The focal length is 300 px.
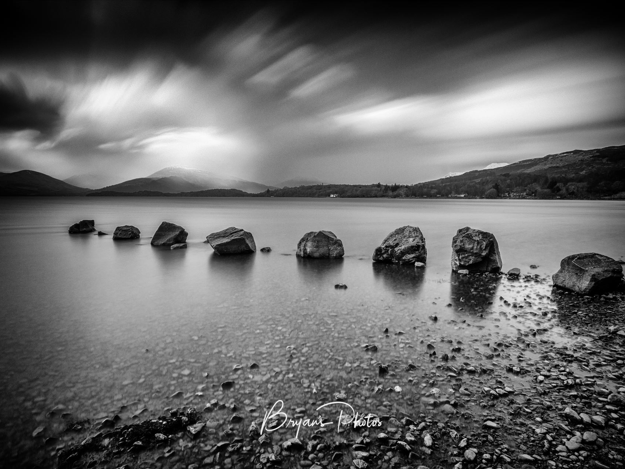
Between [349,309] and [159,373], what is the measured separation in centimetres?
579

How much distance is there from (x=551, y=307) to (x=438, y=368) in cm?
655

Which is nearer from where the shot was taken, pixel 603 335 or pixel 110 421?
pixel 110 421

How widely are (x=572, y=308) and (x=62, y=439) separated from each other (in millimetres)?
13573

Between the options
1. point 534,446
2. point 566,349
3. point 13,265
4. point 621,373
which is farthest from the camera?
point 13,265

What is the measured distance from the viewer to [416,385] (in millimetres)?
5851

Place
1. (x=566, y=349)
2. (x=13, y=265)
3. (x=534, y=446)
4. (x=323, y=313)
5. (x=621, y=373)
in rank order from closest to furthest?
(x=534, y=446) < (x=621, y=373) < (x=566, y=349) < (x=323, y=313) < (x=13, y=265)

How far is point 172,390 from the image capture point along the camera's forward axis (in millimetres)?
5832

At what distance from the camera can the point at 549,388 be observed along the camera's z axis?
18.6 ft

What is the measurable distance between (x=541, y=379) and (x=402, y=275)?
911cm

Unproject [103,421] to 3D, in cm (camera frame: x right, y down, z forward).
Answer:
(-341, 306, 505)

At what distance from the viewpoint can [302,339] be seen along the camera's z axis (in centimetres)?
789

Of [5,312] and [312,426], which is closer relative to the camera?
[312,426]

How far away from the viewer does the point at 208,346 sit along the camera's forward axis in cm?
760

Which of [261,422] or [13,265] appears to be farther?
[13,265]

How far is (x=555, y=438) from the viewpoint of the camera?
444 centimetres

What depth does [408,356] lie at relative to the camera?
6.94 metres

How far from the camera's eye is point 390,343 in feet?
25.0

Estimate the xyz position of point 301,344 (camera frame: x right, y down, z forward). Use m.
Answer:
(-0.26, 2.76, 7.61)

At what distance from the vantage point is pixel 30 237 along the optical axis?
99.5 ft

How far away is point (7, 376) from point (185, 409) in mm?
4255

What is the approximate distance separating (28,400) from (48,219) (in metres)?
64.3

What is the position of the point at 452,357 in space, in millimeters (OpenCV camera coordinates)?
(3213, 2830, 6880)
